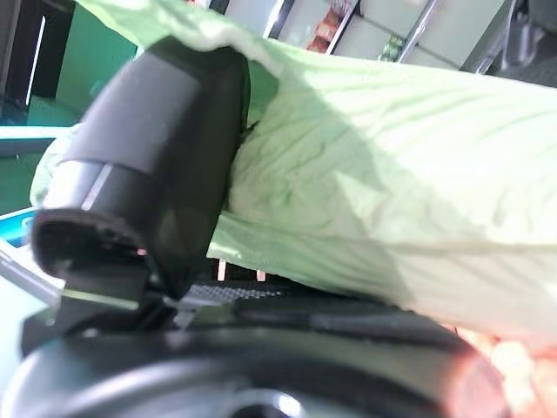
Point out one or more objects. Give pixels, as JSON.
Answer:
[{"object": "cabbage", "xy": [392, 200]}]

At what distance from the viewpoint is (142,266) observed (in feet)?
0.19
